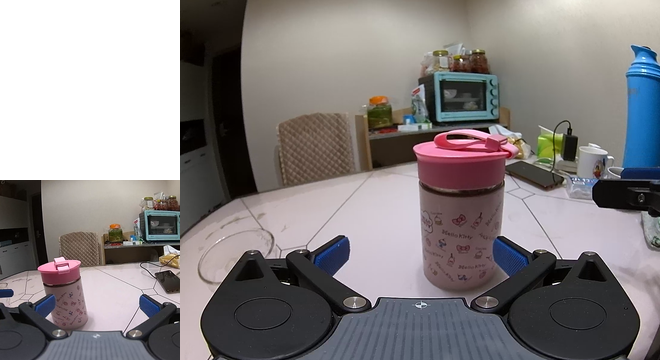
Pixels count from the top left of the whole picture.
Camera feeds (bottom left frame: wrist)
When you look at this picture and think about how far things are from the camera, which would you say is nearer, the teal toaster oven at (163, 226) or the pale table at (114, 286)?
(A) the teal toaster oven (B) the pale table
B
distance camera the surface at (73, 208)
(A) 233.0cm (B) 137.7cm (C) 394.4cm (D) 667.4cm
B
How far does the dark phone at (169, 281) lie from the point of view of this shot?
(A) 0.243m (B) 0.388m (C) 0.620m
B
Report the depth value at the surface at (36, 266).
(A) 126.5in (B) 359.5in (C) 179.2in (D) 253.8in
A
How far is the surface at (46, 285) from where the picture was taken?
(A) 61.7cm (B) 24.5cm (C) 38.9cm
B
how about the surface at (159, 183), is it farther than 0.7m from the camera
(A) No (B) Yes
B
